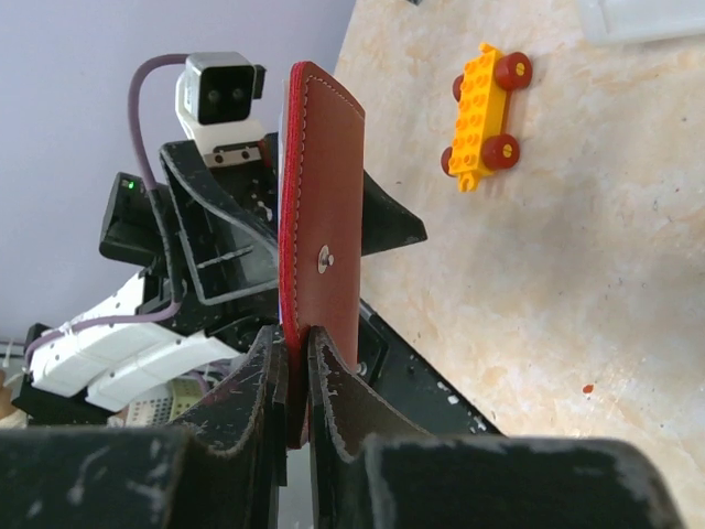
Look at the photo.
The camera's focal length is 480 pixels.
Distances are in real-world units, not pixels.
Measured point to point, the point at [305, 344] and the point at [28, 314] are 0.747m apart.
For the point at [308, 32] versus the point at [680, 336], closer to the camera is the point at [680, 336].
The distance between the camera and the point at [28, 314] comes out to 0.686m.
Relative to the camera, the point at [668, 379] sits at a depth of 0.267m.
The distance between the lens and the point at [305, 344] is 0.123m.
